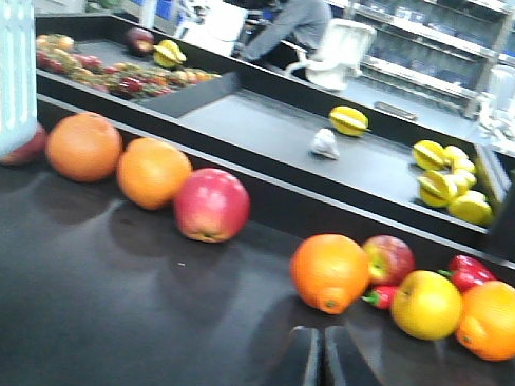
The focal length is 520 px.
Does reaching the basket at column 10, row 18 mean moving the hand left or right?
Left.
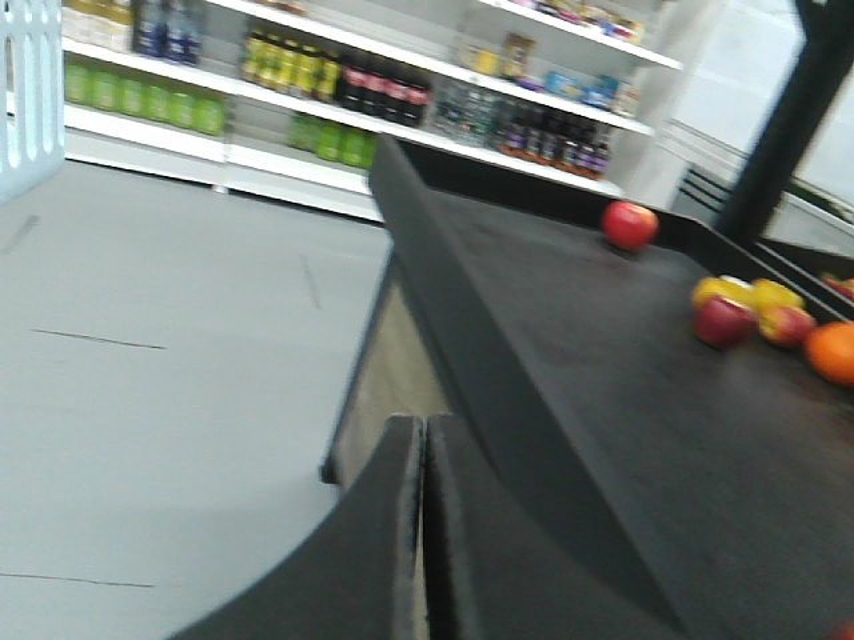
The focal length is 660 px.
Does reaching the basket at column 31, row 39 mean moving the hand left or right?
Left.
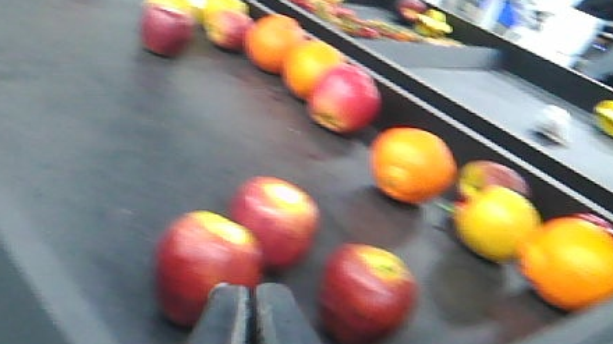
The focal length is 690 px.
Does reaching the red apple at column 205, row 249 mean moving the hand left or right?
Left.
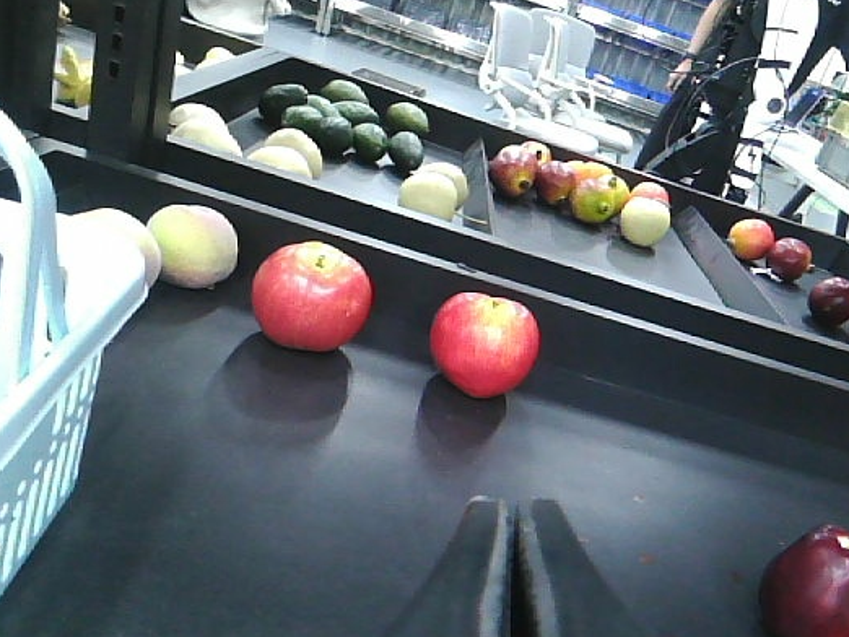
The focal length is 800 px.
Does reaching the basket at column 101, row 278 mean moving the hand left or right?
Left.
